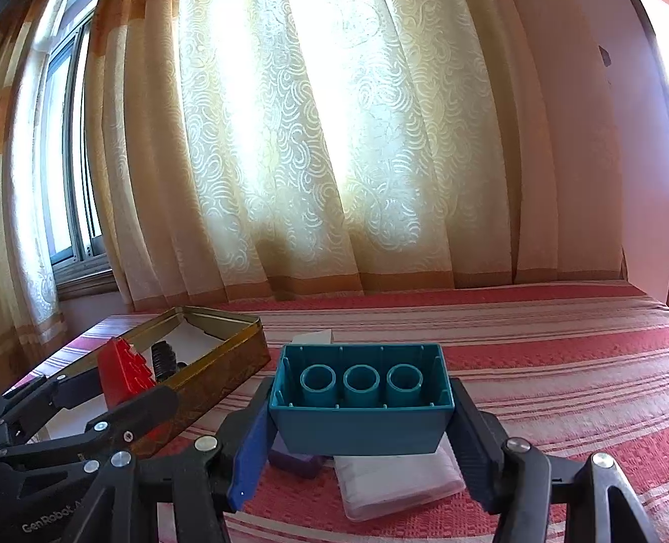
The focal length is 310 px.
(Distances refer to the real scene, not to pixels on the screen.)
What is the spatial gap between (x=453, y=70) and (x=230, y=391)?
1.738 feet

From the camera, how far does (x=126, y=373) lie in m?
0.127

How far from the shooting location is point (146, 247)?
0.555 meters

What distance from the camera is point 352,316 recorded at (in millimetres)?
441

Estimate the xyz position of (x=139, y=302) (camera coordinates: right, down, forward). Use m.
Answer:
(-0.461, 0.060, 0.623)

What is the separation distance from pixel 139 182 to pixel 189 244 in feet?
0.579

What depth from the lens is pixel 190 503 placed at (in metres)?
0.048

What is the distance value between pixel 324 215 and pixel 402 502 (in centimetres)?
40.5

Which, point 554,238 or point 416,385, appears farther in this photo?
point 554,238

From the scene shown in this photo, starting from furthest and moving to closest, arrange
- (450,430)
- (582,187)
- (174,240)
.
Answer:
(174,240) > (582,187) > (450,430)

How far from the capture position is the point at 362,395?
3.92 inches

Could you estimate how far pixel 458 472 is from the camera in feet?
0.481

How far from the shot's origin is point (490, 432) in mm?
71

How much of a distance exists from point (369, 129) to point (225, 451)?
0.451m

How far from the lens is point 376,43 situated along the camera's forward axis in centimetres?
36.9

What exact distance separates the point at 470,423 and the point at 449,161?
445 millimetres

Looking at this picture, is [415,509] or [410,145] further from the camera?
[410,145]

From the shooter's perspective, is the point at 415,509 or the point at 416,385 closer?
the point at 416,385

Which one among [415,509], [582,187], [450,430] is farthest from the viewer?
[582,187]

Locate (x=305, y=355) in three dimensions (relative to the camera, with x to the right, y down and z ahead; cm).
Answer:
(-1.1, 3.2, 11.6)

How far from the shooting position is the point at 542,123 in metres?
0.351

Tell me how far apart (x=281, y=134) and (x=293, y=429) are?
0.444 meters

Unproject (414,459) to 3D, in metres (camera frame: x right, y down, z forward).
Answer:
(0.047, 0.114, 0.158)
